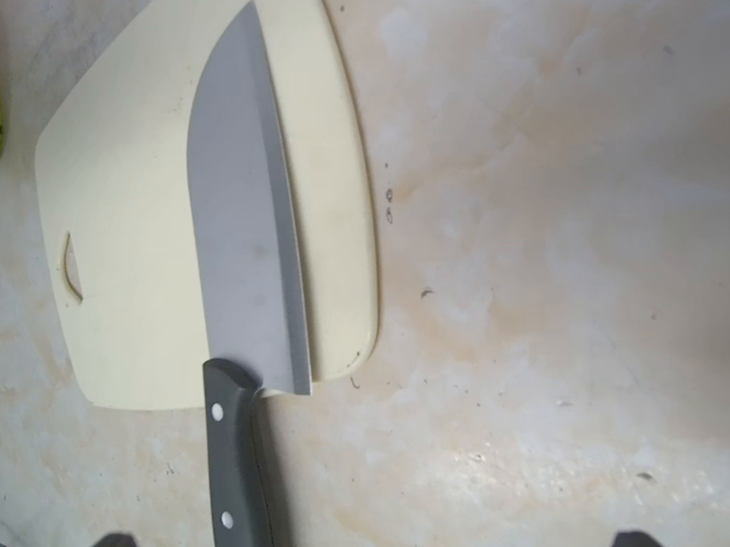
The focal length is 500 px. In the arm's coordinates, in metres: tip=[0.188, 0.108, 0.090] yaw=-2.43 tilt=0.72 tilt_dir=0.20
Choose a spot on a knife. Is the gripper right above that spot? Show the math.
Knife: at (241, 192)
Going straight down, the gripper lands at: (530, 386)
Offset right in the picture ≈ -0.131 m
Offset up in the picture ≈ 0.055 m
Picture right, in the arm's axes = (cos(yaw), sin(yaw)) = (cos(-2.43), sin(-2.43)) = (-0.757, -0.653)
Picture up, in the arm's axes = (-sin(yaw), cos(yaw)) = (0.653, -0.757)
Move = offset right * picture right + offset up * picture up = -0.131 * (-0.757, -0.653) + 0.055 * (0.653, -0.757) = (0.135, 0.044) m
Goal = tip + move = (0.188, 0.108) + (0.135, 0.044) = (0.323, 0.152) m
Distance to move = sqrt(0.135^2 + 0.044^2) = 0.142 m
Lined up (within 0.02 m)? 0.142 >= 0.02, so no
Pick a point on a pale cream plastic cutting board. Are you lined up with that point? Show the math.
Pale cream plastic cutting board: at (112, 187)
Going straight down, the gripper lands at: (530, 386)
Offset right in the picture ≈ -0.256 m
Offset up in the picture ≈ 0.056 m
Picture right, in the arm's axes = (cos(yaw), sin(yaw)) = (cos(-2.43), sin(-2.43)) = (-0.757, -0.653)
Picture up, in the arm's axes = (-sin(yaw), cos(yaw)) = (0.653, -0.757)
Move = offset right * picture right + offset up * picture up = -0.256 * (-0.757, -0.653) + 0.056 * (0.653, -0.757) = (0.230, 0.125) m
Goal = tip + move = (0.188, 0.108) + (0.230, 0.125) = (0.418, 0.233) m
Distance to move = sqrt(0.230^2 + 0.125^2) = 0.262 m
Lined up (within 0.02 m)? 0.262 >= 0.02, so no
